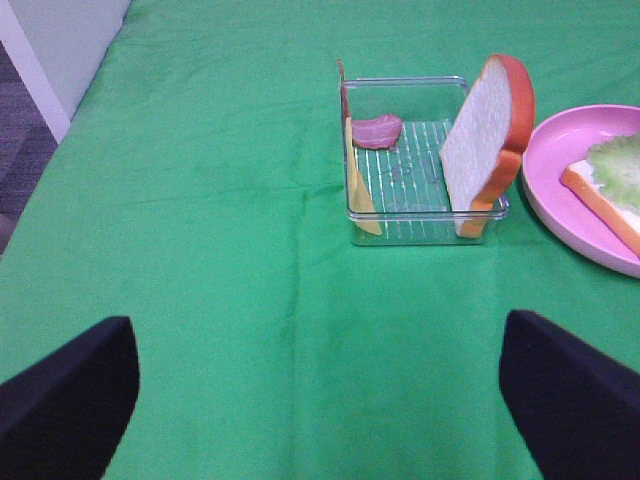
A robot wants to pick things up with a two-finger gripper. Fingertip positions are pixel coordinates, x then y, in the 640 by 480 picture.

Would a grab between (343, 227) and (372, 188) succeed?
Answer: No

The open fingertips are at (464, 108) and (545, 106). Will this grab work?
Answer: Yes

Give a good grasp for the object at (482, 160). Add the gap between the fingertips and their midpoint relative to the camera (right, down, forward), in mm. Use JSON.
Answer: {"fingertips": [[328, 209], [388, 204]], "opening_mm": 53, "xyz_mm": [36, -10, 436]}

